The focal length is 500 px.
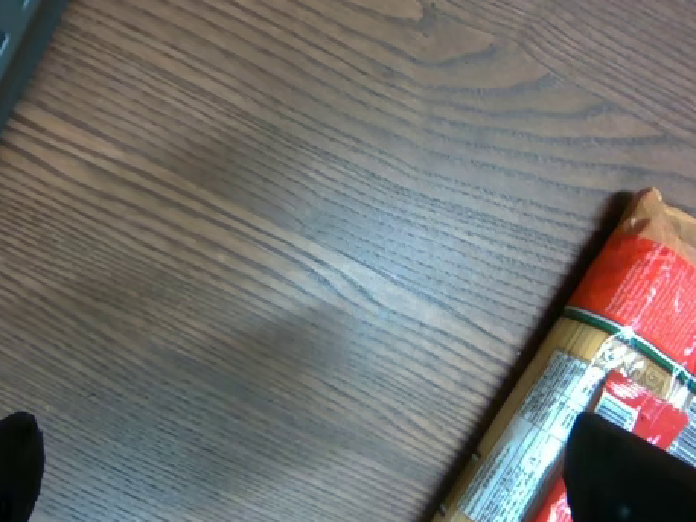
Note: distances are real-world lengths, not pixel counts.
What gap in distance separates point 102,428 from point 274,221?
0.119 meters

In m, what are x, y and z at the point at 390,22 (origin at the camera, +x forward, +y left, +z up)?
(0.231, -0.019, 0.110)

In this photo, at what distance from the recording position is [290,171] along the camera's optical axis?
0.222m

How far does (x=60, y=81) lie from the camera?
0.204 meters

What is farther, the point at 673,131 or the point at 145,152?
the point at 673,131

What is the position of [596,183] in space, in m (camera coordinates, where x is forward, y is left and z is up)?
(0.248, -0.117, 0.037)

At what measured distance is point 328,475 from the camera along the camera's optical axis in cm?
22.4

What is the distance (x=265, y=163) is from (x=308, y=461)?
13.6cm

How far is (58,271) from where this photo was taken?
204mm

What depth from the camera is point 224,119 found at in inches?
8.55

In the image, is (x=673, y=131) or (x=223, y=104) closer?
(x=223, y=104)

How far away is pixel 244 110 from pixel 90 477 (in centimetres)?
17.7

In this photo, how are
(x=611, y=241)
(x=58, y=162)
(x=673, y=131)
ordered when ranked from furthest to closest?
1. (x=673, y=131)
2. (x=611, y=241)
3. (x=58, y=162)

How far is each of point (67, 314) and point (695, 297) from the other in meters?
0.266

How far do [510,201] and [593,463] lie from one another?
0.171 m

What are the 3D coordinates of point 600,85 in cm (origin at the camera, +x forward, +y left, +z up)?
(25.0, -12.0, 8.4)

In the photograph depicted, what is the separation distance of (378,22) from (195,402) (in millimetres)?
192

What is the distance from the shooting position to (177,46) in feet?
0.701

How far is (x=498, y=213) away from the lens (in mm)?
240

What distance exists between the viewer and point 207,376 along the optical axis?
8.47 inches

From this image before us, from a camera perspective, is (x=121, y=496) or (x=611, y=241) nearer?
(x=121, y=496)

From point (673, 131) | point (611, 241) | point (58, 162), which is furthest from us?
point (673, 131)

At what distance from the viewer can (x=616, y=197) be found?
9.85 inches
